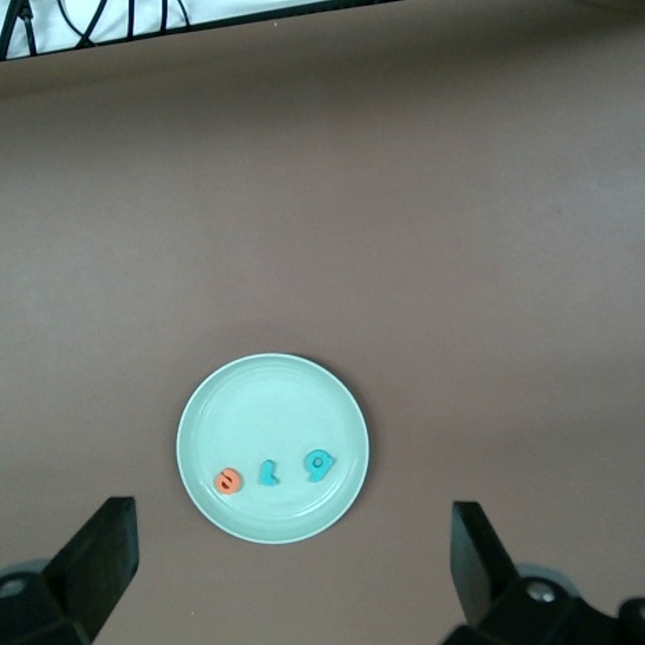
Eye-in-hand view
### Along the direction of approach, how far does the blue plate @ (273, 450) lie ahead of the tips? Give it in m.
0.396

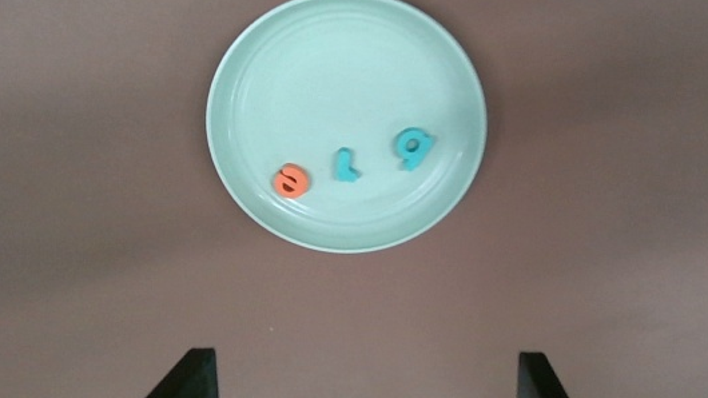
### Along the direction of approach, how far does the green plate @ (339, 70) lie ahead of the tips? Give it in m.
0.223

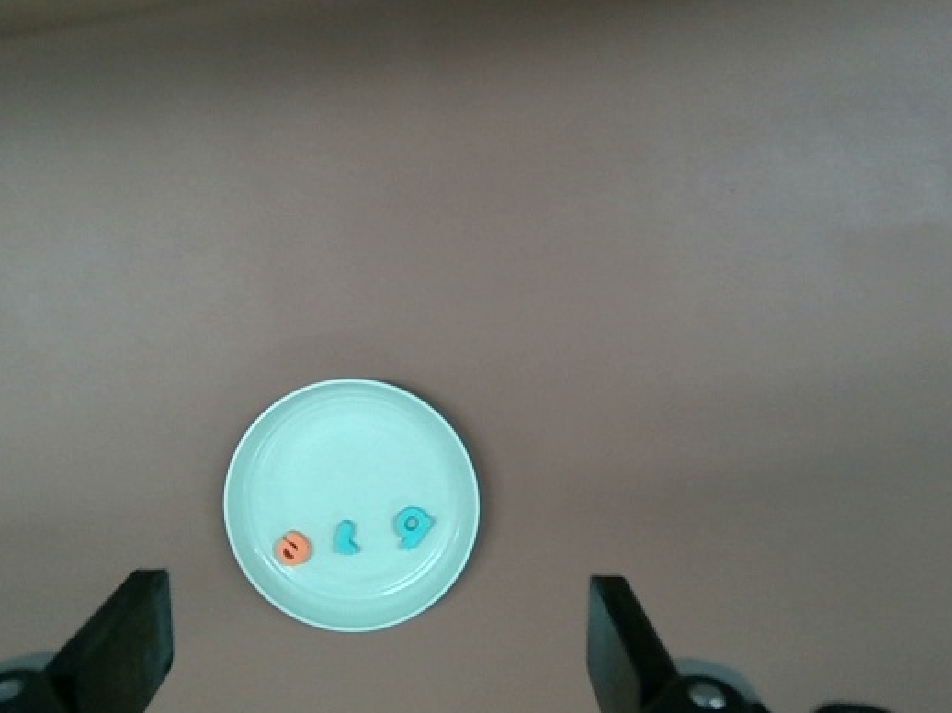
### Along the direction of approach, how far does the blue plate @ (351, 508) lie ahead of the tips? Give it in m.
0.396

